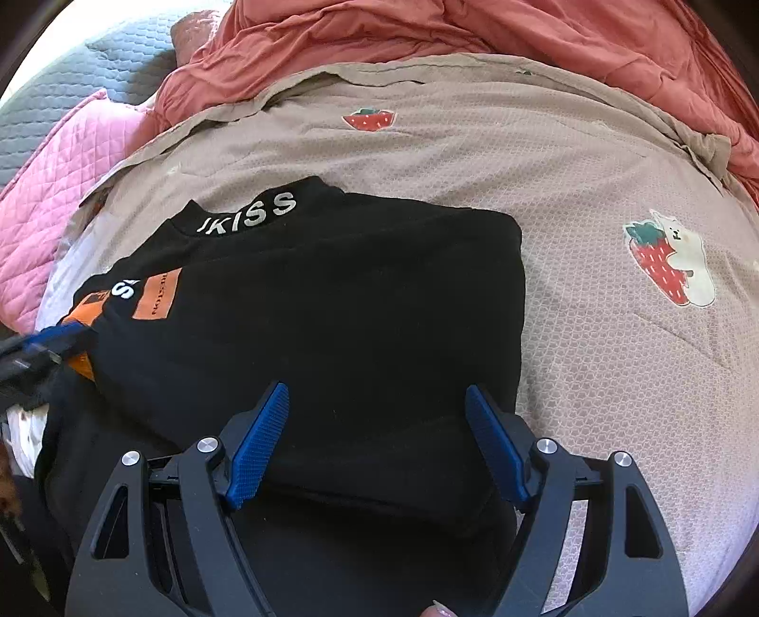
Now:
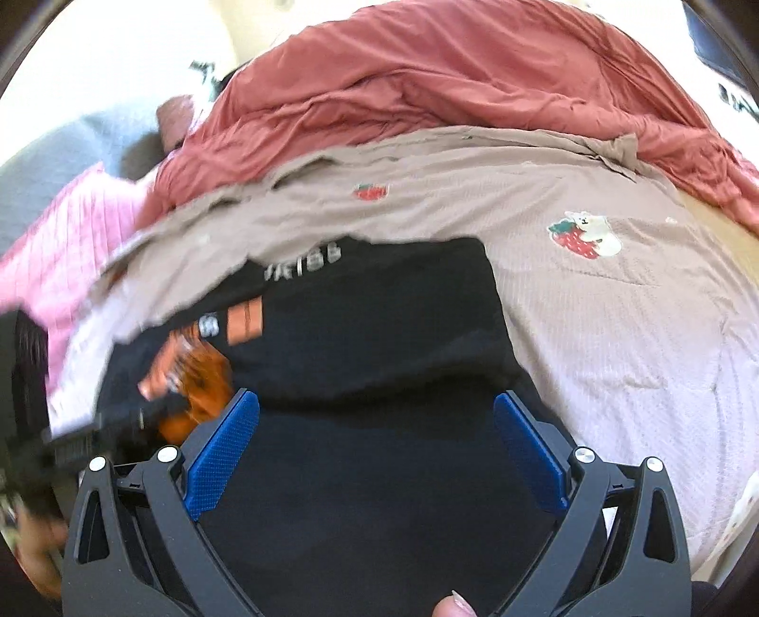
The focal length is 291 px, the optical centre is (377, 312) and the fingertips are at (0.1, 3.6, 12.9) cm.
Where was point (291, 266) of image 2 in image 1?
[227, 222]
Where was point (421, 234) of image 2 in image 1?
[425, 191]
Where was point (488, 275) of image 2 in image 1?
[517, 286]
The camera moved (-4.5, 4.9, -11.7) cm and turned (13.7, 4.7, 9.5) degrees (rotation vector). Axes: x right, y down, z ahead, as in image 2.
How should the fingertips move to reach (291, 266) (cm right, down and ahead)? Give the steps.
Same point in image 1: (227, 222)
Lens distortion: too large to triangulate
Depth ~ 32.4 cm
Right of the camera ~ -10.0 cm
Down from the camera ~ -5.3 cm
Offset = (right, down, depth) - fingertips = (-10.0, -5.3, 32.4) - (0.1, 3.6, 12.9) = (-10.1, -8.9, 19.5) cm
Is that point where the fingertips would close? no
